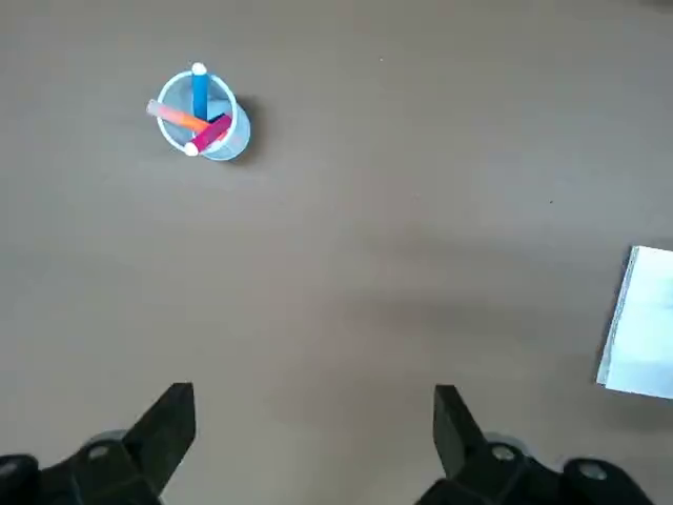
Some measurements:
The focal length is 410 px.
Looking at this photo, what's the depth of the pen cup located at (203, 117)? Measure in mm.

Estimated at 494 mm.

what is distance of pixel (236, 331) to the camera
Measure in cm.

It's roughly 59.0 cm from the lens.

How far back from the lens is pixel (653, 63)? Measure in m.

Roughly 0.542 m from the viewpoint.

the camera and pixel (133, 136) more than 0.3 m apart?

Yes

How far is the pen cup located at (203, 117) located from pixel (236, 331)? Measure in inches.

Around 11.6 in, point to point.

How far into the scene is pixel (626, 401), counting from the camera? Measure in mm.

Maybe 612 mm.

